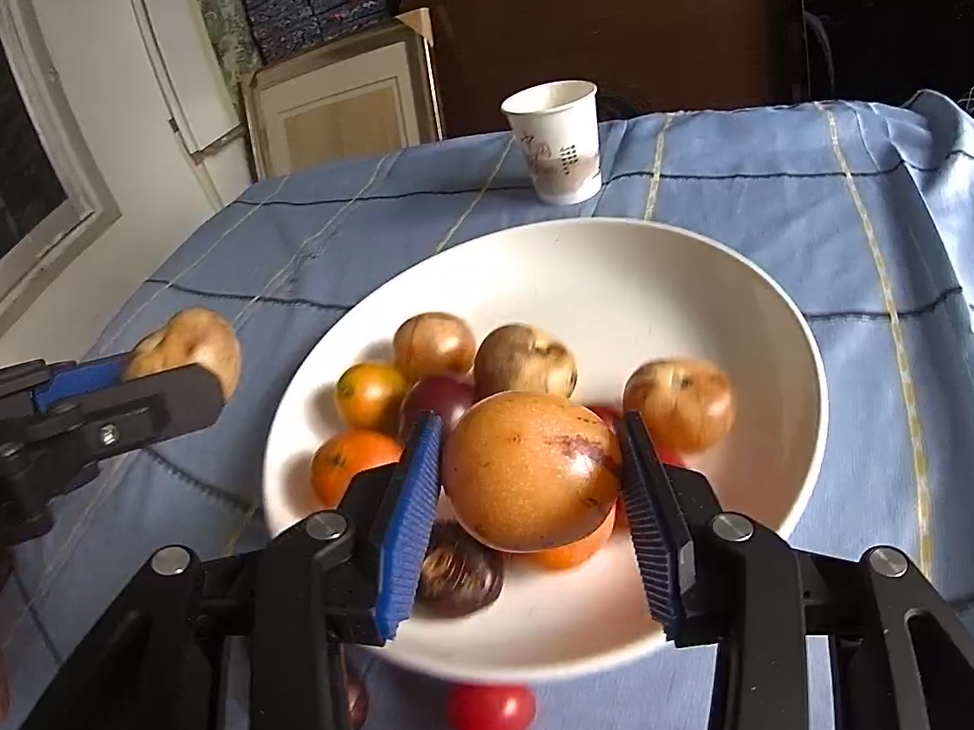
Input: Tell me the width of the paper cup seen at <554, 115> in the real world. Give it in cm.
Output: Roughly 6.0 cm.
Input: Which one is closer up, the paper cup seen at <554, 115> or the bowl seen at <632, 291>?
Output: The bowl.
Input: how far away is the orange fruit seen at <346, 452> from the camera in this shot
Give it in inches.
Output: Roughly 8.0 in.
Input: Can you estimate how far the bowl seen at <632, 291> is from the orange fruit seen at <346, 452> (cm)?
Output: Roughly 17.5 cm.
